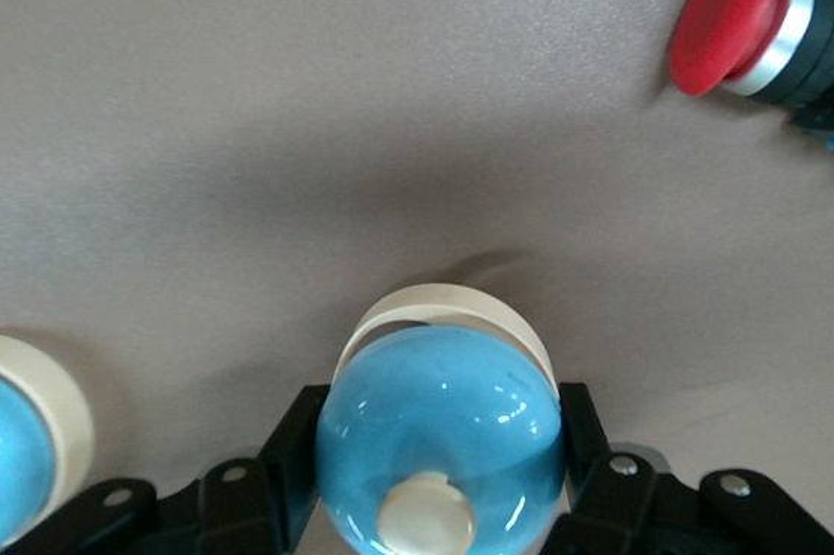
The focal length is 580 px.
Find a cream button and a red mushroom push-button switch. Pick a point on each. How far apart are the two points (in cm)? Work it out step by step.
Cream button: pixel (426, 518), depth ≈ 11.1 cm
Red mushroom push-button switch: pixel (809, 56), depth ≈ 12.6 cm
Difference across the image ≈ 12.4 cm
Depth difference = 12.6 - 11.1 = 1.5 cm
Straight-line distance = sqrt(difference across the image^2 + depth difference^2) = sqrt(12.4^2 + 1.5^2) = 12.5 cm
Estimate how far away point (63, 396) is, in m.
0.172
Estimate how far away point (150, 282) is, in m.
0.170
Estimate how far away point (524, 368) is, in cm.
12.8
